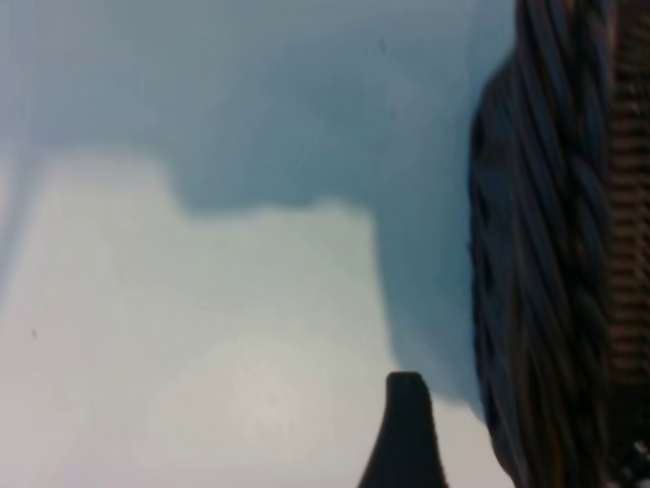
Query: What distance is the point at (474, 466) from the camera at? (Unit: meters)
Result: about 0.184 m
